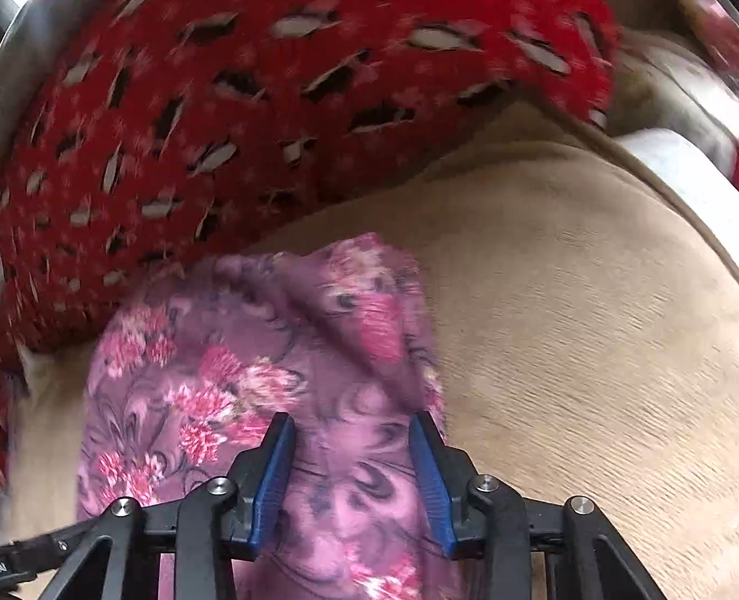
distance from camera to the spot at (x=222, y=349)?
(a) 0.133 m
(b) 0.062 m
(a)
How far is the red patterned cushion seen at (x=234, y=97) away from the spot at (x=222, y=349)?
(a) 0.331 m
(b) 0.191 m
(b)
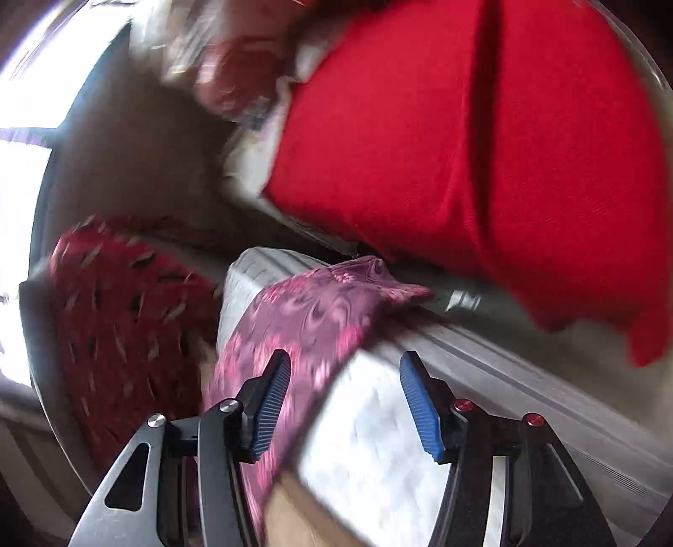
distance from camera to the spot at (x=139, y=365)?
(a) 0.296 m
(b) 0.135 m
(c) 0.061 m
(a)
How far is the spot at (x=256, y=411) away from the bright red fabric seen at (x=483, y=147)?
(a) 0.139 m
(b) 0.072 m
(a)
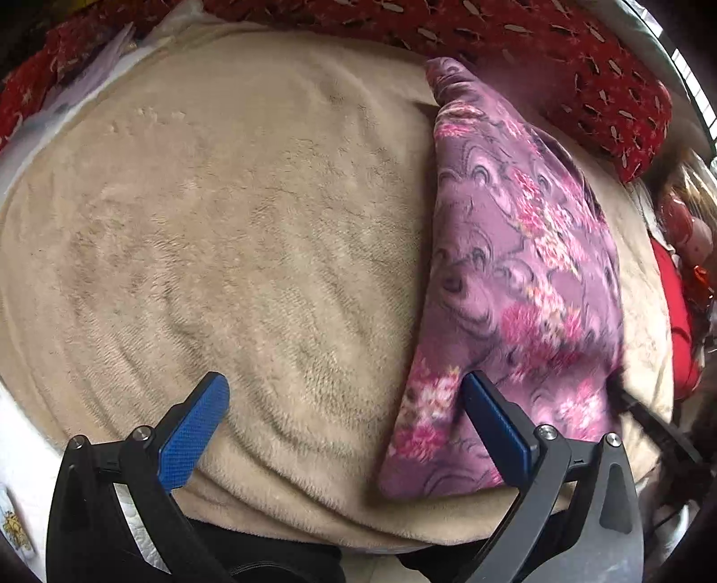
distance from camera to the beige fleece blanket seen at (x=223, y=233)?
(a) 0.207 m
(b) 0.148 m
(b)
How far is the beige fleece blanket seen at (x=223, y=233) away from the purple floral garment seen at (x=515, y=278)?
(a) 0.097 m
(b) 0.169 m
(b)
